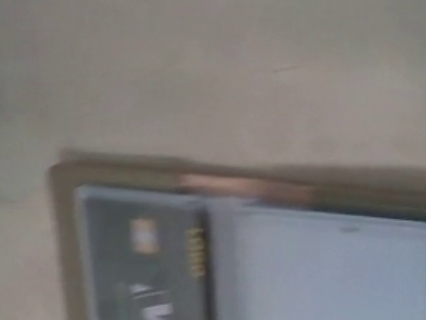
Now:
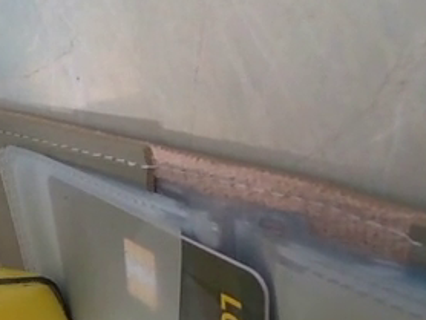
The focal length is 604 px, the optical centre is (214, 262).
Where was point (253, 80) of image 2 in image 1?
[237, 136]
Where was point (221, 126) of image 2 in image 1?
[221, 160]
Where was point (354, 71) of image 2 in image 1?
[281, 126]
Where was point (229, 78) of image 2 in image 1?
[225, 136]
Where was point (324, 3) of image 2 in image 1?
[267, 100]
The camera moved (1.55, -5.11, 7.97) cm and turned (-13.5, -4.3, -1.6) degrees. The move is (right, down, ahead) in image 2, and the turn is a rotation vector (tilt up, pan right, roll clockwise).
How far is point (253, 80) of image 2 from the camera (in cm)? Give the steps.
In image 1: (237, 136)
Lens distortion: small
With the camera's turn undone = (237, 136) rotated by (13.5, 4.3, 1.6) degrees = (293, -23)
Parallax in y = -23 - 80 = -103 px
Pixels from centre = -23 - 262 = -285 px
Depth = (focal length · move down - pixels from centre · move ahead) / parallax = (604 · (-5.11) - (-285) · 7.97) / (-103) = (-3086.44 - (-2271.45)) / (-103) = -814.99 / (-103) = 7.9 cm
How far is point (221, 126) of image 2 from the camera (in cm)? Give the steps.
In image 1: (221, 160)
Lens distortion: small
With the camera's turn undone = (221, 160) rotated by (13.5, 4.3, 1.6) degrees = (274, 5)
Parallax in y = 5 - 126 = -121 px
Pixels from centre = 5 - 262 = -257 px
Depth = (focal length · move down - pixels from centre · move ahead) / parallax = (604 · (-5.11) - (-257) · 7.97) / (-121) = (-3086.44 - (-2048.29)) / (-121) = -1038.15 / (-121) = 8.6 cm
